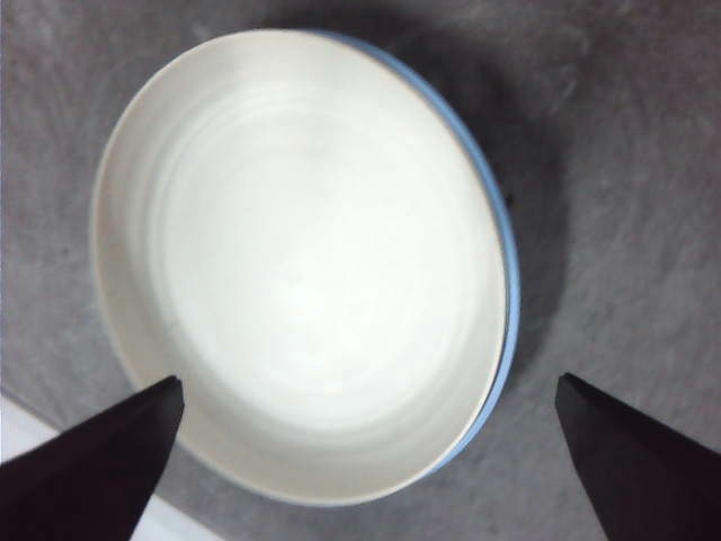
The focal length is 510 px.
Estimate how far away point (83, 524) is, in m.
0.088
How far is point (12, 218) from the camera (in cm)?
36.7
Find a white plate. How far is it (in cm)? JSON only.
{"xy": [299, 259], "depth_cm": 25.0}
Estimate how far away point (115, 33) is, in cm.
27.3
